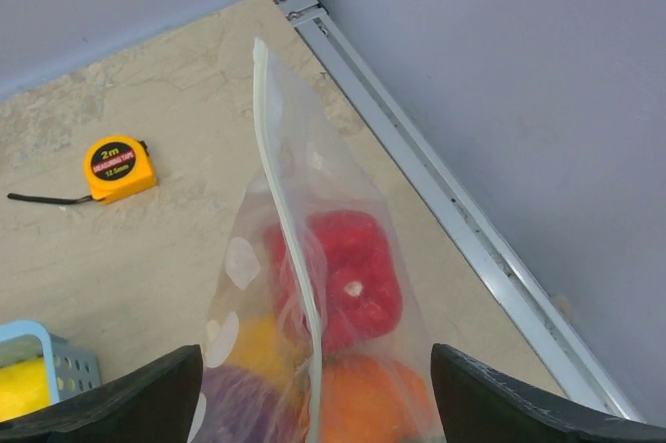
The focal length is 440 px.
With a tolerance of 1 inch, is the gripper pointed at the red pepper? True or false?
false

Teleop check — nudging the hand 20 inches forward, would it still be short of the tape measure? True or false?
false

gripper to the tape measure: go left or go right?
left

